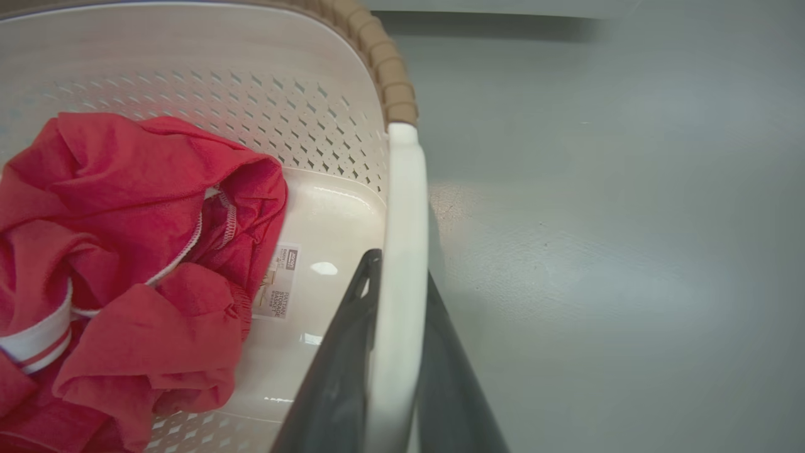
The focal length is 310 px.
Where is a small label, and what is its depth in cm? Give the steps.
Location: (269, 307)
Opposite edges: (268, 317), (286, 243)
Apparent span = sqrt((286 - 268)**2 + (317 - 243)**2) = 76 px
True span ~ 5.5 cm
Depth = focal length * true span / apparent span = 310 * 5.5 / 76 = 22.4 cm
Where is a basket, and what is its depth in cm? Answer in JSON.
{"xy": [278, 73], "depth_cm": 16.5}
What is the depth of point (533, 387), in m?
0.198
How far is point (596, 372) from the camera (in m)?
0.197
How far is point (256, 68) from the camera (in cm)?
16.3
